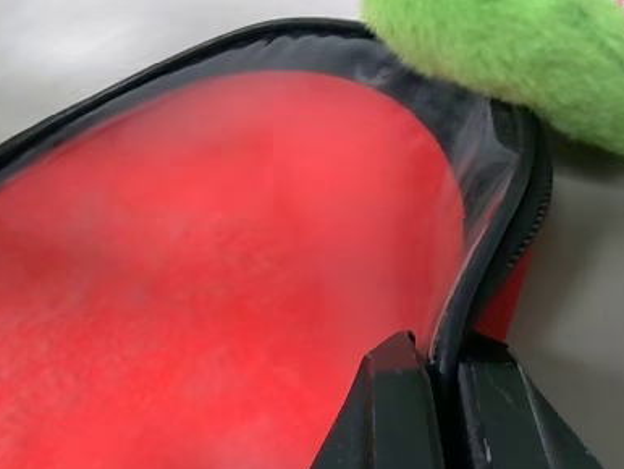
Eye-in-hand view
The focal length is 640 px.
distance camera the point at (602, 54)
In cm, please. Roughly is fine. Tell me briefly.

About 11 centimeters from the camera.

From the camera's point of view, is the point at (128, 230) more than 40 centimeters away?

no

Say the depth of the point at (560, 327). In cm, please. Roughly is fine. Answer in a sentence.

I'd say 12 centimeters.

